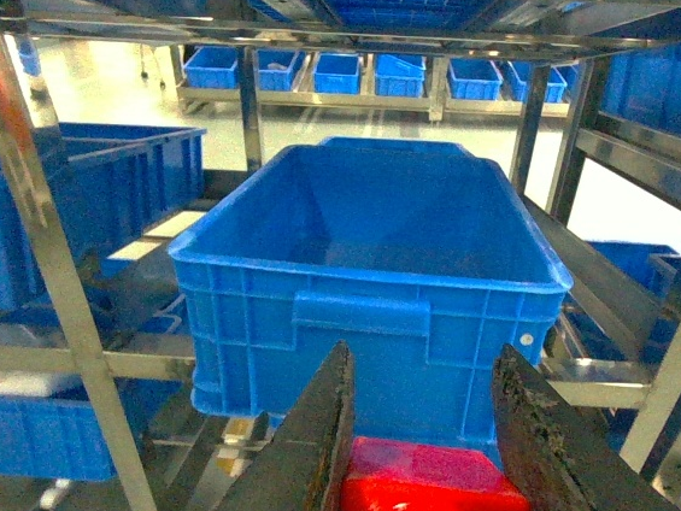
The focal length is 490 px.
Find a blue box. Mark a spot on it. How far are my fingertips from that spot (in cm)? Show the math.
Where the fingertips would meet: pixel (418, 361), depth ≈ 10.1 cm
Blue box: pixel (410, 257), depth ≈ 77.9 cm
Forward = object depth - fingertip depth = 77.9 - 10.1 = 67.8 cm
Right of the fingertips ≈ 4.8 cm
Down from the fingertips ≈ -1.4 cm
Total distance = √(forward² + right² + down²) = √(67.8² + 4.8² + (-1.4)²) = 68.0 cm
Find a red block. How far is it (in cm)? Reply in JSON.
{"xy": [401, 486], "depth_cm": 7.6}
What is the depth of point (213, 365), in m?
0.429
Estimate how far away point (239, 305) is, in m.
0.393
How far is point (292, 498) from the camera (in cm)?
6.1
